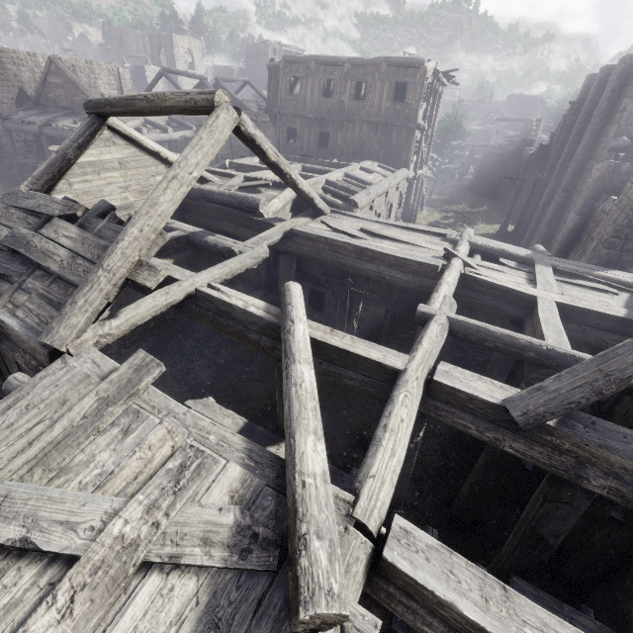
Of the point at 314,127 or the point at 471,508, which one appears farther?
the point at 314,127

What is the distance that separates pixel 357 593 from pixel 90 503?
2607 mm

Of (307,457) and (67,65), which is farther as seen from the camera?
(67,65)

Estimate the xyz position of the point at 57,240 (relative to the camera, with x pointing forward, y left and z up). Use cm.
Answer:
(575, 470, 138)

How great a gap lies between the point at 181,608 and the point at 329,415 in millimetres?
8361

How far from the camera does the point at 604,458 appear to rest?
12.8 ft

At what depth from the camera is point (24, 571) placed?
2734 millimetres

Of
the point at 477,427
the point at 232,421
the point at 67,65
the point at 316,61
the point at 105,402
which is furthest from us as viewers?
the point at 67,65

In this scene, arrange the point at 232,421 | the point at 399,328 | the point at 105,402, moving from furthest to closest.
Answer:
the point at 399,328
the point at 232,421
the point at 105,402

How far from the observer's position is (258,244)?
822cm

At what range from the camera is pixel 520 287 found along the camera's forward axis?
724 cm

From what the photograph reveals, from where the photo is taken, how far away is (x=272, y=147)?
24.2 feet

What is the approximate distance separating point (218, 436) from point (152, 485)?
0.77 m

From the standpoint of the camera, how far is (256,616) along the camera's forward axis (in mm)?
2492

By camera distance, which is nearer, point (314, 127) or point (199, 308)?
point (199, 308)

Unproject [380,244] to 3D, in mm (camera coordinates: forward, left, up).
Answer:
(8953, -1805, 2028)

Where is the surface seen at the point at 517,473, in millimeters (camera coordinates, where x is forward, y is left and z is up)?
(9523, -6056, -4717)

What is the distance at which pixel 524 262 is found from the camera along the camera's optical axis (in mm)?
8672

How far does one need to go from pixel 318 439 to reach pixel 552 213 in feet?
67.1

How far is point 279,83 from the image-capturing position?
2047 centimetres

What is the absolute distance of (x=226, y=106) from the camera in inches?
235

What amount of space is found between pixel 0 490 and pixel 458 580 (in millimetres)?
4407

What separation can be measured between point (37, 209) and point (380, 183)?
11.7 metres
